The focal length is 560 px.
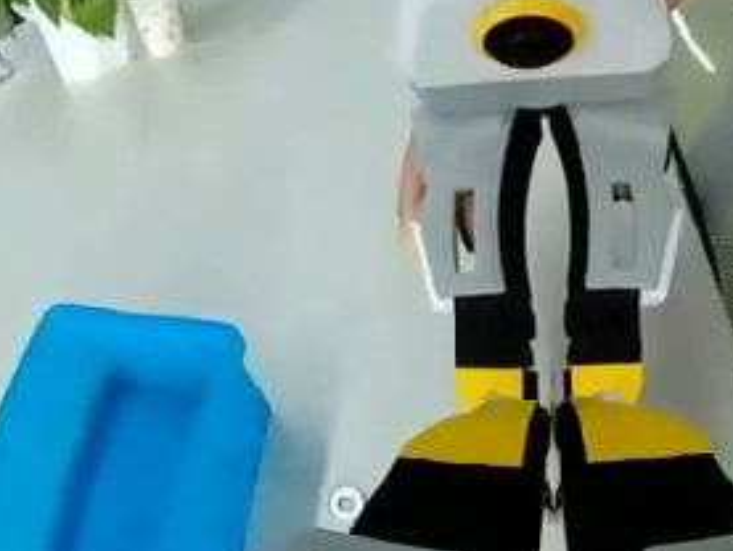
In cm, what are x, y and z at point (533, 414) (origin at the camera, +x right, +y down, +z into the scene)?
(3.3, 3.0, 11.2)

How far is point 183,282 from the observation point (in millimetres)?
331

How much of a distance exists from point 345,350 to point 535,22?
0.630ft

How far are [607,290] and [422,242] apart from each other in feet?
0.19

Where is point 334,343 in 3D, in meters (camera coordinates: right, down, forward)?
(-0.017, 0.033, 0.277)

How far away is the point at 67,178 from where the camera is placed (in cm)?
45.0

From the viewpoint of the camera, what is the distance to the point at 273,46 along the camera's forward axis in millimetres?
562

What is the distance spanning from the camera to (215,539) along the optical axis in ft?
0.64

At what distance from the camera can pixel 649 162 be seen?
14.8cm

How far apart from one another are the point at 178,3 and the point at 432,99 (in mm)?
562

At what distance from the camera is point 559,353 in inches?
9.60

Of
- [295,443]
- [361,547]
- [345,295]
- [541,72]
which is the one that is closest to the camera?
[361,547]

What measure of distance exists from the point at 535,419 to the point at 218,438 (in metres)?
0.14

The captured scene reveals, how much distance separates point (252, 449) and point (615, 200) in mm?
178

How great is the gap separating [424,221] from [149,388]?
0.612ft

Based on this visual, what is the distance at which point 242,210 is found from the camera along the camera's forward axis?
0.37 meters

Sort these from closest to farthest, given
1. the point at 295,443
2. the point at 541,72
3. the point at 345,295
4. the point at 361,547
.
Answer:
1. the point at 361,547
2. the point at 541,72
3. the point at 295,443
4. the point at 345,295

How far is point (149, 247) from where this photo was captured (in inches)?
14.17

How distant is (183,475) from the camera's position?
18.5cm

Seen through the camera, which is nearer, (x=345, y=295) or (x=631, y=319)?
(x=631, y=319)

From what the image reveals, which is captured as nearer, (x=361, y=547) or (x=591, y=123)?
(x=361, y=547)

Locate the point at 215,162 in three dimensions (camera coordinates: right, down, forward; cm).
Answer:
(-11.8, -7.8, 41.4)

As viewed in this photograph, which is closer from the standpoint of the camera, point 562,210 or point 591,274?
point 591,274
